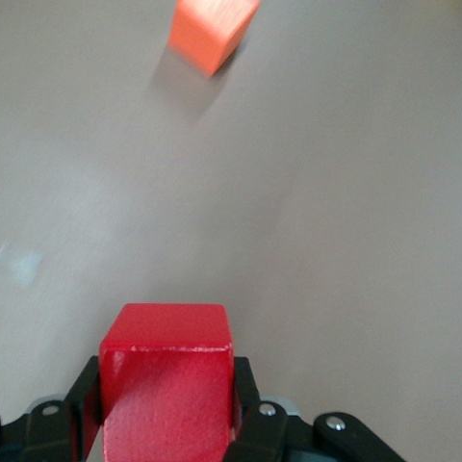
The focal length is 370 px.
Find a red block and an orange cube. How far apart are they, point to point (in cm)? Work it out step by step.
Red block: pixel (166, 355), depth: about 13.3 cm
Orange cube: pixel (209, 28), depth: about 28.5 cm
Gap across the image: about 20.4 cm
Depth gap = 28.5 - 13.3 = 15.2 cm
Total distance = sqrt(gap across the image^2 + depth gap^2) = sqrt(20.4^2 + 15.2^2) = 25.4 cm
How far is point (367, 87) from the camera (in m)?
0.36
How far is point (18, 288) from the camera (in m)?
0.27
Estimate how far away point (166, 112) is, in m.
0.31
